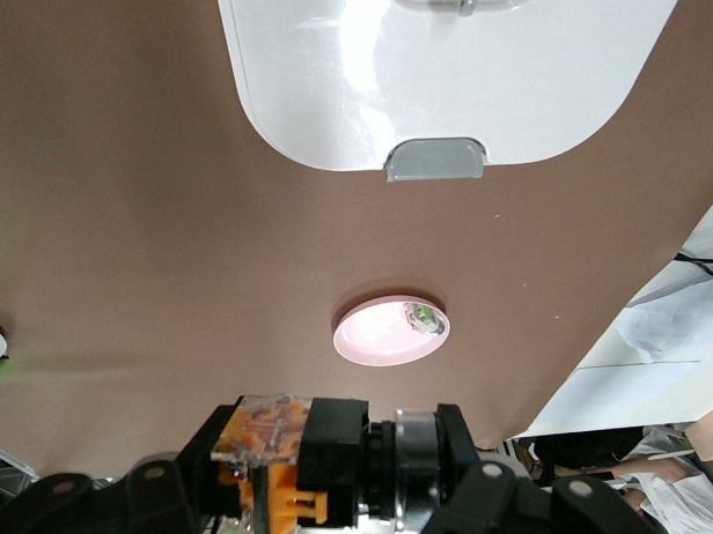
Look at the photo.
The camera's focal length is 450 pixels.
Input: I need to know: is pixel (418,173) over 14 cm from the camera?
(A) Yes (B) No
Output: (A)
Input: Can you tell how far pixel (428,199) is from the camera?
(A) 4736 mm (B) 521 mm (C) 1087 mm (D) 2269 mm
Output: (B)
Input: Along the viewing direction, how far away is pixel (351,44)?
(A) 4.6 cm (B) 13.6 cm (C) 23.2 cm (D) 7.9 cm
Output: (C)
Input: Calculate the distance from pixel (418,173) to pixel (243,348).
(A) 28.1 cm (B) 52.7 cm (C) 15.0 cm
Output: (B)
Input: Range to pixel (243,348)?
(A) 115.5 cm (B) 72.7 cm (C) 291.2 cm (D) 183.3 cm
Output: (B)
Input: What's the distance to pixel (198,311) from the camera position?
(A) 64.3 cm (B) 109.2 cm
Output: (A)
